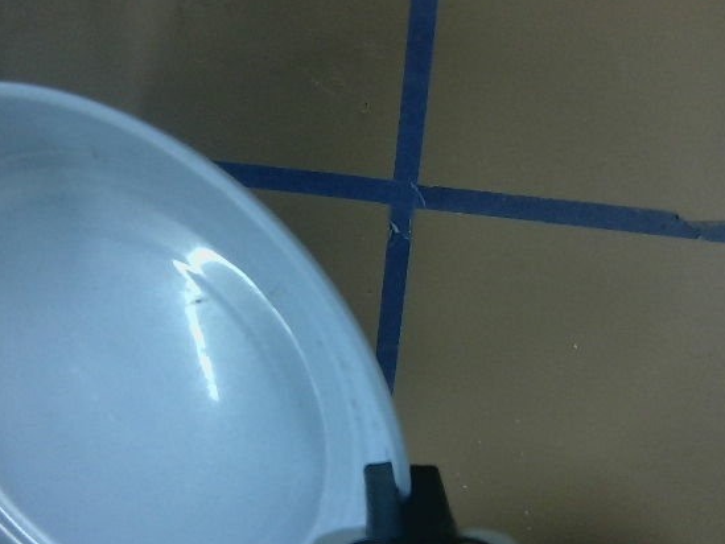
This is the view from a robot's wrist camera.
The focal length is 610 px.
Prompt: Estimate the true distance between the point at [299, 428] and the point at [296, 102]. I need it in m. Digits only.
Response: 0.126

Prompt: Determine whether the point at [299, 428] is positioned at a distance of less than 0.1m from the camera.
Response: No

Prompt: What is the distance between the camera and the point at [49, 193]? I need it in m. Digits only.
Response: 0.177

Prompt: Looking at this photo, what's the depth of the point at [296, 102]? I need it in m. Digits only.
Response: 0.239

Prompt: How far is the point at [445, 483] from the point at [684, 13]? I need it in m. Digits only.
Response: 0.220

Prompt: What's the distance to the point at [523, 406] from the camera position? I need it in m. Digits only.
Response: 0.272

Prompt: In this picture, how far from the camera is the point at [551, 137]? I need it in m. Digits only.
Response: 0.230

